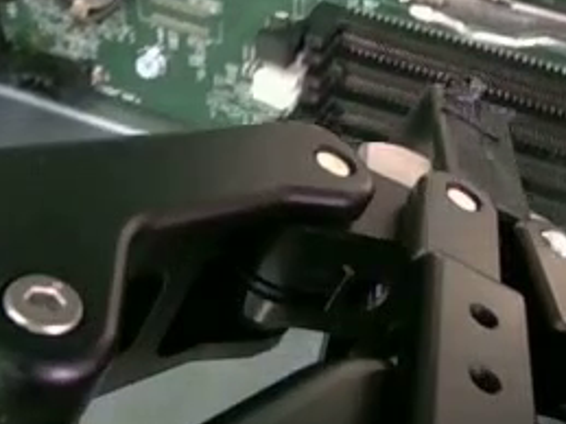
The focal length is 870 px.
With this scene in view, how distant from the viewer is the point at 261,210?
101mm

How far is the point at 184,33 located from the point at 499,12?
7.9cm

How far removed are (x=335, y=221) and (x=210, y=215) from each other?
2.0 cm

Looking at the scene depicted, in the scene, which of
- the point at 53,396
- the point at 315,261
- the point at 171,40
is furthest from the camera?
the point at 171,40

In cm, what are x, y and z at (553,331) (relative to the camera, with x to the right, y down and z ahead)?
(3.3, 1.5, 10.3)

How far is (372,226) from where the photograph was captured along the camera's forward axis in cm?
11.2

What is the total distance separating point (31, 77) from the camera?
233 mm

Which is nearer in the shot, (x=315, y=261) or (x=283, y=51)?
(x=315, y=261)

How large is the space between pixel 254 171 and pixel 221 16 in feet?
0.34

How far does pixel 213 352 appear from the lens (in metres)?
0.11

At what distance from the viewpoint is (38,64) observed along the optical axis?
23.3 centimetres

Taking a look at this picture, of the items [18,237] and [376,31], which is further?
[376,31]

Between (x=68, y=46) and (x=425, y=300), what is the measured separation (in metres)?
0.16

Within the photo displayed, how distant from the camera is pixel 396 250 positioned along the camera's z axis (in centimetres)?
11.1

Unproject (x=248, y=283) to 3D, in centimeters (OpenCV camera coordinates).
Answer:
(-0.4, 0.9, 11.0)

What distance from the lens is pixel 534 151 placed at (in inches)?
7.32

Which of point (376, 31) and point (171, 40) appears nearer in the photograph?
point (376, 31)

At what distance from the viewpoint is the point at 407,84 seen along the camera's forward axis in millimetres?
187

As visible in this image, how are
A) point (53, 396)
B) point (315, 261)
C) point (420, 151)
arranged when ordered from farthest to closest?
point (420, 151) → point (315, 261) → point (53, 396)

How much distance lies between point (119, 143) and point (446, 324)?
0.134 feet

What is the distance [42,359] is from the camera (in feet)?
0.23

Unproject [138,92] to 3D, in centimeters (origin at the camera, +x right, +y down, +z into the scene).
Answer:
(-3.7, -3.1, 22.8)

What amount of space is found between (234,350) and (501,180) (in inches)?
1.99
